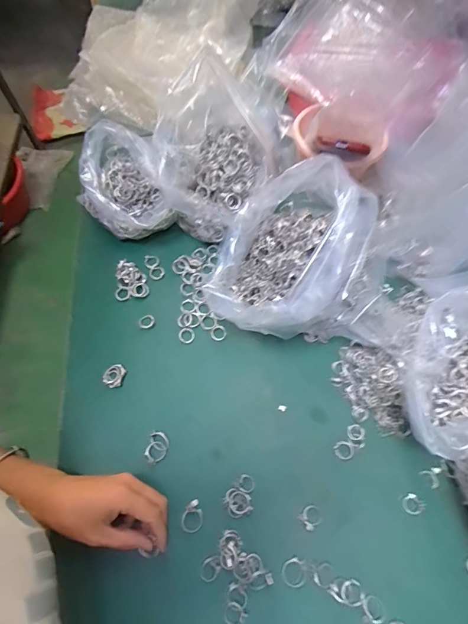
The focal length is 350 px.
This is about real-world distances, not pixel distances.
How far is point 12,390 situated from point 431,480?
133.4 centimetres

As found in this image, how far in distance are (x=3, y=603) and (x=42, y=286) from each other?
1525 millimetres

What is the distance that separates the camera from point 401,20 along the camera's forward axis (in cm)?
62.4

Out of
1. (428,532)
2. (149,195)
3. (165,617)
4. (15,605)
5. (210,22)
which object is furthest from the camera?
(210,22)

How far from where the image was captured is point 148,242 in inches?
21.52

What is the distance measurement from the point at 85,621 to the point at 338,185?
475mm

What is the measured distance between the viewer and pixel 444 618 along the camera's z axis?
1.114 feet

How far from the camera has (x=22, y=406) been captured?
4.157 feet

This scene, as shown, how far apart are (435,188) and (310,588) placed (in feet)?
1.830

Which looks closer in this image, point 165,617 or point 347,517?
point 165,617

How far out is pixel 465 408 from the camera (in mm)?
345

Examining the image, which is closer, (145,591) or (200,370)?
(145,591)

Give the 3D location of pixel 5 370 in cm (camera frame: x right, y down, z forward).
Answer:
(-81.0, 20.9, 122.9)

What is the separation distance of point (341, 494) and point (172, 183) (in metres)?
0.448

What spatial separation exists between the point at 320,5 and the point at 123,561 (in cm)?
82.1

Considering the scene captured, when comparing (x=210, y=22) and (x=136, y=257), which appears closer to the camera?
(x=136, y=257)

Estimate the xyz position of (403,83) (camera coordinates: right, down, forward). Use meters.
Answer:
(0.277, -0.373, 0.566)

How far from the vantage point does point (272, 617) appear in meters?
0.335

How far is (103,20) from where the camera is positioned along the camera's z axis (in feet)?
2.504

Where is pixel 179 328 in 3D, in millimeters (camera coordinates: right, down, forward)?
(-74, 23, 475)

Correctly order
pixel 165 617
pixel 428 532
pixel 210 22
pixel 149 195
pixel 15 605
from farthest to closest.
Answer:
1. pixel 210 22
2. pixel 149 195
3. pixel 428 532
4. pixel 165 617
5. pixel 15 605

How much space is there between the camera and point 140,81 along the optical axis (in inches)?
24.49

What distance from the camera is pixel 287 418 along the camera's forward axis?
1.406 feet
